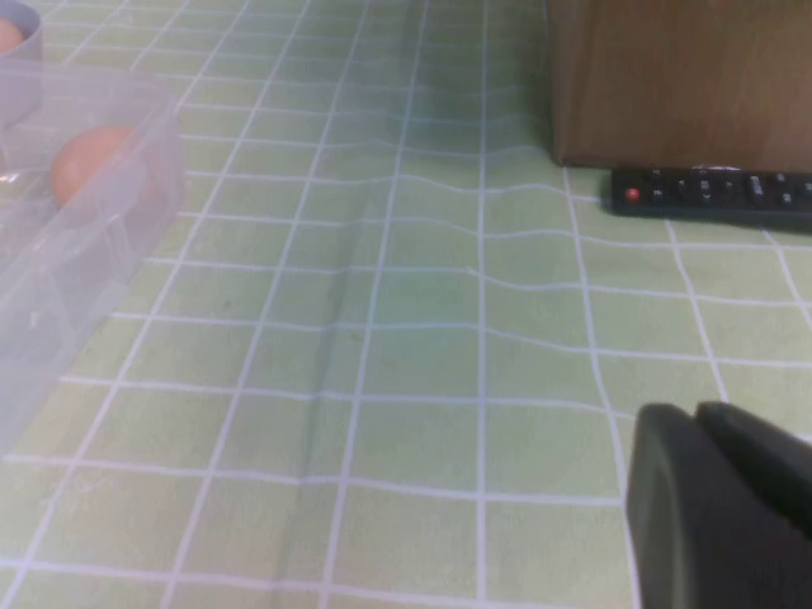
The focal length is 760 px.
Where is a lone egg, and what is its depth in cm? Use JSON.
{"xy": [88, 160], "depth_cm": 34.9}
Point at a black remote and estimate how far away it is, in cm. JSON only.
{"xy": [709, 194], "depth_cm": 39.4}
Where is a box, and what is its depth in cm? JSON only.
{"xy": [65, 265], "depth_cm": 28.2}
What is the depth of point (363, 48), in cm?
55.0
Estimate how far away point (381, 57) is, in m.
0.538
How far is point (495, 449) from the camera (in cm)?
27.6
